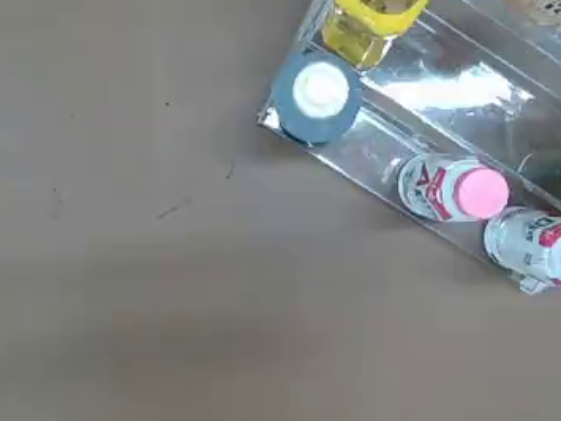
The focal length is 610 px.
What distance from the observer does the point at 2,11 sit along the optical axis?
0.652 meters

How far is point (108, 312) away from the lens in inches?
26.65

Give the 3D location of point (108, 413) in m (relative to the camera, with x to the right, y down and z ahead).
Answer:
(-0.195, 0.231, 0.686)

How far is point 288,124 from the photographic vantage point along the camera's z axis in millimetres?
483

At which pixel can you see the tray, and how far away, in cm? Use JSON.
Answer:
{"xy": [446, 144], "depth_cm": 59.5}

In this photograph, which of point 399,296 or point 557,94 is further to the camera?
point 399,296

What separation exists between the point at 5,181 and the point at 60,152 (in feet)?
0.226

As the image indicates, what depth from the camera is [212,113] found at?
0.657 metres

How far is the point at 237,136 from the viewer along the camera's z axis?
0.659 meters

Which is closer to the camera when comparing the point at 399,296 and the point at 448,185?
the point at 448,185

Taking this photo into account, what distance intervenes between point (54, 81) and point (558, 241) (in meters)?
0.521

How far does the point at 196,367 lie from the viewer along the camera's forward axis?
26.80 inches

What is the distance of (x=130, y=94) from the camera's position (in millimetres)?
657

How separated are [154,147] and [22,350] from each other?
27.2 centimetres

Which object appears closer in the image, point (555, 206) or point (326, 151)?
point (555, 206)

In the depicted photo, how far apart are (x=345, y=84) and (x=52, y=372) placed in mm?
473

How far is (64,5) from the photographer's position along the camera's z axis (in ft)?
2.134

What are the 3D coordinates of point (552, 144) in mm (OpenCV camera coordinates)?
(256, -62, 574)
